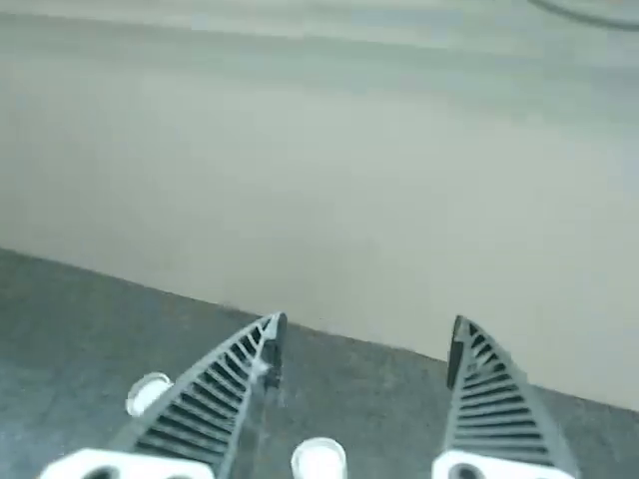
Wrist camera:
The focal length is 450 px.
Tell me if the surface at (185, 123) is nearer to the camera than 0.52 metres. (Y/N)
Y

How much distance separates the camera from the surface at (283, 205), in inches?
Seen from the camera, the surface at (283, 205) lies at a depth of 13.8 inches.

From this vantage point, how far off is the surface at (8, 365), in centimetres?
The distance between the lens and the surface at (8, 365) is 35.9 centimetres.

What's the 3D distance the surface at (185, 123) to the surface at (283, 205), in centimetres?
The vector from the surface at (185, 123) to the surface at (283, 205) has a length of 9.5 centimetres.

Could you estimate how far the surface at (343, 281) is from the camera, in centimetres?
The surface at (343, 281) is at a depth of 36.8 centimetres.

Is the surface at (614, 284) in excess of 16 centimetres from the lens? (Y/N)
Y

